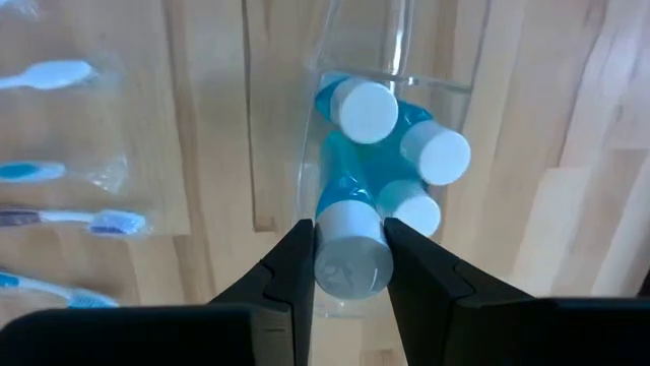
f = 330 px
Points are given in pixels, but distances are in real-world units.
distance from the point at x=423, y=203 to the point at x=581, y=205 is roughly 20.0 cm
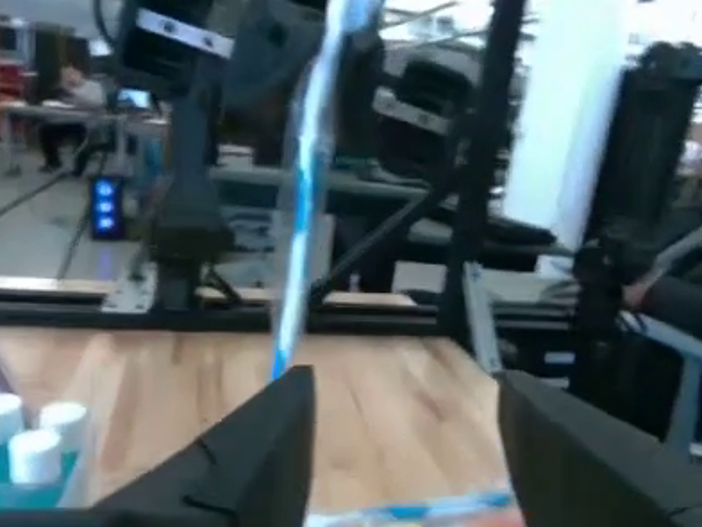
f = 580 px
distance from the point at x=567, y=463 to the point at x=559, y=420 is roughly 0.6 cm
